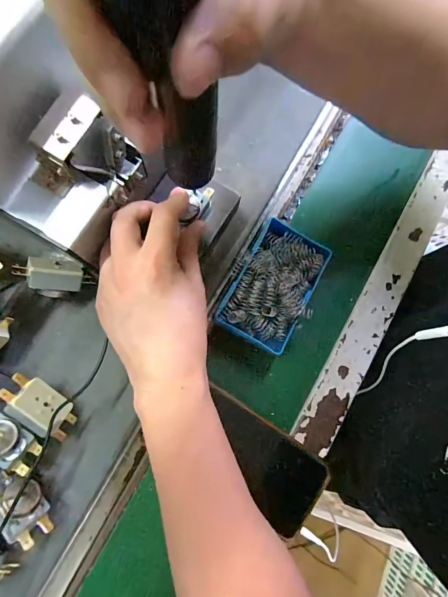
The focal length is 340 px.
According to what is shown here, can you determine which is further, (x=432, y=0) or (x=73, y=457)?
(x=73, y=457)

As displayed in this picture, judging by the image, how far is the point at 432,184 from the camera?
37.0cm

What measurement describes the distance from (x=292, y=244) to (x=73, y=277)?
0.20m

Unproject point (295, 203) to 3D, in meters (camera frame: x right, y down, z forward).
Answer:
(0.079, -0.106, 0.377)

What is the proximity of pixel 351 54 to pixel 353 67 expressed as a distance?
0.01 metres

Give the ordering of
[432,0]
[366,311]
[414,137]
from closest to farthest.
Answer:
[432,0]
[414,137]
[366,311]

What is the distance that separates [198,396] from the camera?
22.7cm

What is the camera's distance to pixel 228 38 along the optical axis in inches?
4.03

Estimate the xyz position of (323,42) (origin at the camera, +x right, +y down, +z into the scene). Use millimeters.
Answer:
(54, -139, 183)

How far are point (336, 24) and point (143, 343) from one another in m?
0.21

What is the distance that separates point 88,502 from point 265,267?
0.25m

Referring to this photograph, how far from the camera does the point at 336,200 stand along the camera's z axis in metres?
0.42

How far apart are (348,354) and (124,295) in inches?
9.03

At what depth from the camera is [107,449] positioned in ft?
0.93

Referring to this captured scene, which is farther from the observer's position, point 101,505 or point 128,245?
point 101,505

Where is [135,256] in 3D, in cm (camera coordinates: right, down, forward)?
(-5.9, -2.8, 22.6)

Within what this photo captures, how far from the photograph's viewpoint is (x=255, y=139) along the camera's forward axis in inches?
12.69

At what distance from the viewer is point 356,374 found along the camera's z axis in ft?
1.10

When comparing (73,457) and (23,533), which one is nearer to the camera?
(23,533)

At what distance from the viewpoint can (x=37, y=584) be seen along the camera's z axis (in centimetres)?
27.2

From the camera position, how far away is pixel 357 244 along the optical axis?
0.44m

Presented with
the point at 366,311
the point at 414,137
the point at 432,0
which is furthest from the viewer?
the point at 366,311

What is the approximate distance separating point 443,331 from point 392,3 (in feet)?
0.67
